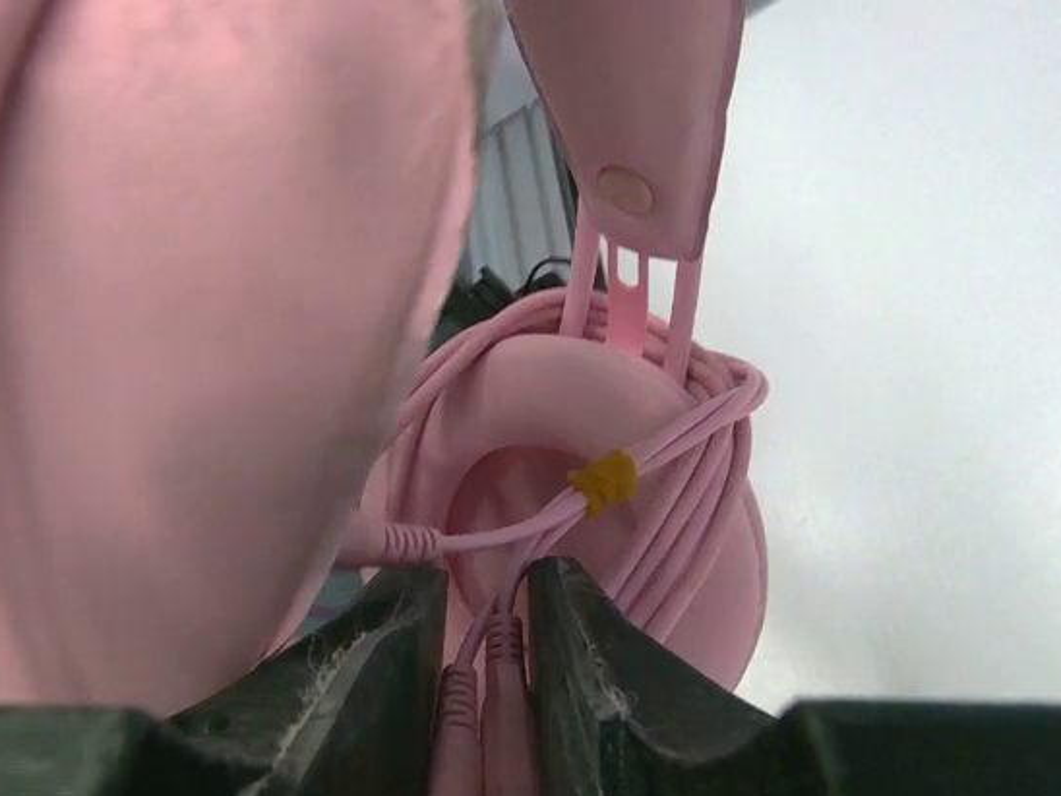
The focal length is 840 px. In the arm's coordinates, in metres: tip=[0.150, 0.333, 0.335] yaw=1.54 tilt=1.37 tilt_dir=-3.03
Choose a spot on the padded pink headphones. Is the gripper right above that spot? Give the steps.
Padded pink headphones: pixel (86, 173)
Spot straight below the gripper: (900, 751)
Error right in the picture: about 0.026 m (measured in the arm's xy plane; from this camera angle, the point appears left of the landing spot)
Error up in the picture: about 0.004 m
Picture right, in the arm's axes = (cos(yaw), sin(yaw)) = (cos(1.54), sin(1.54)) = (0.031, 1.000)
Picture up, in the arm's axes = (-sin(yaw), cos(yaw)) = (-1.000, 0.031)
Move = error right * picture right + error up * picture up = 0.026 * (0.031, 1.000) + 0.004 * (-1.000, 0.031) = (-0.003, 0.026) m
New position = tip + move = (0.150, 0.333) + (-0.003, 0.026) = (0.147, 0.359) m
Length of the move = sqrt((-0.003)^2 + 0.026^2) = 0.026 m
Lined up (within 0.02 m)? 0.026 >= 0.02, so no
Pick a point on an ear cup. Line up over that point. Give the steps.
Ear cup: pixel (554, 401)
Spot straight below the gripper: (900, 751)
Error right in the picture: about 0.005 m (measured in the arm's xy plane; from this camera angle, the point appears left of the landing spot)
Error up in the picture: about 0.041 m
Picture right, in the arm's axes = (cos(yaw), sin(yaw)) = (cos(1.54), sin(1.54)) = (0.031, 1.000)
Picture up, in the arm's axes = (-sin(yaw), cos(yaw)) = (-1.000, 0.031)
Move = error right * picture right + error up * picture up = 0.005 * (0.031, 1.000) + 0.041 * (-1.000, 0.031) = (-0.041, 0.006) m
New position = tip + move = (0.150, 0.333) + (-0.041, 0.006) = (0.109, 0.339) m
Length of the move = sqrt((-0.041)^2 + 0.006^2) = 0.041 m
Lined up before moving (within 0.02 m)? 0.041 >= 0.02, so no
